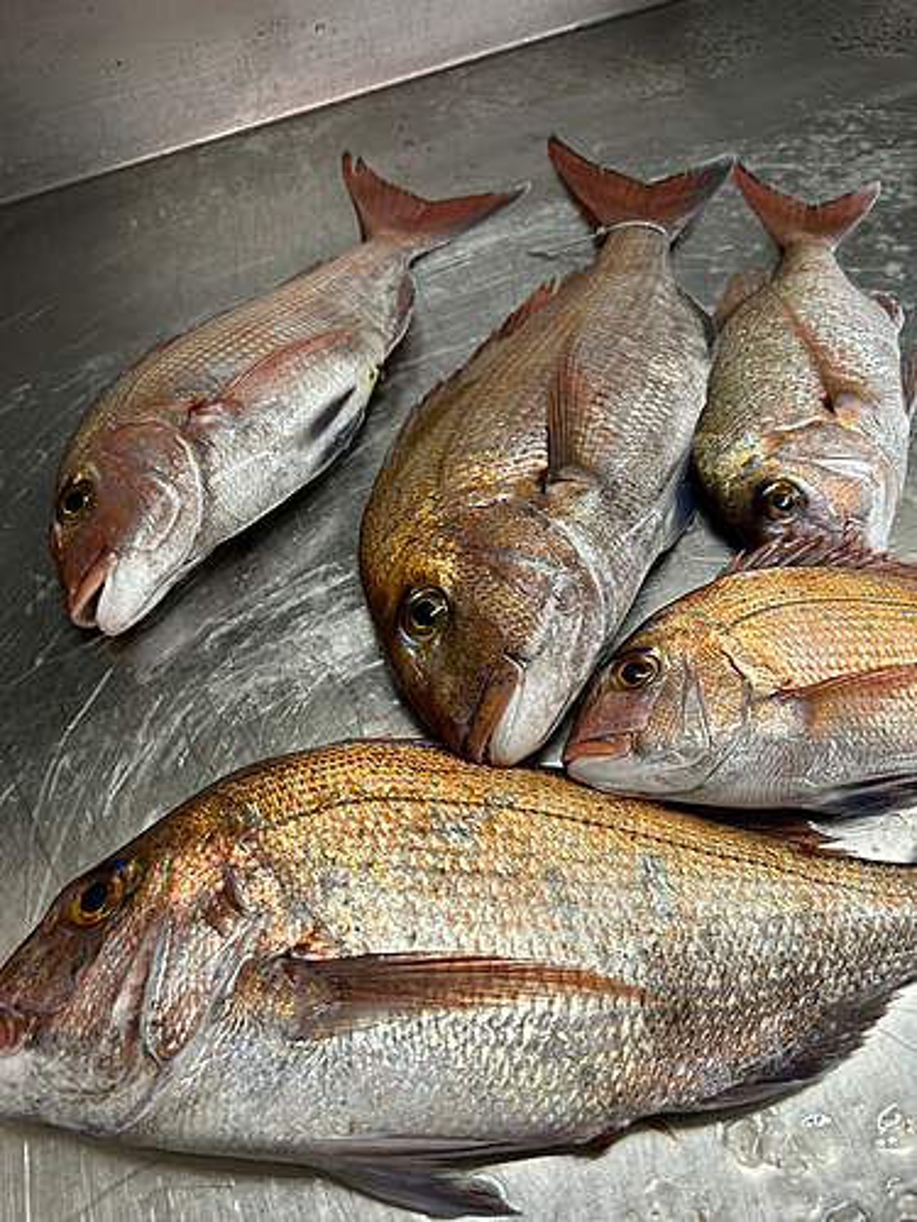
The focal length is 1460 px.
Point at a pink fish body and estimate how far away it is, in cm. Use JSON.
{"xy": [238, 409], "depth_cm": 86.6}
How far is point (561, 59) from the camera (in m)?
1.255
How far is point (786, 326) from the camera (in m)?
0.886
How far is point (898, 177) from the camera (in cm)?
107.2
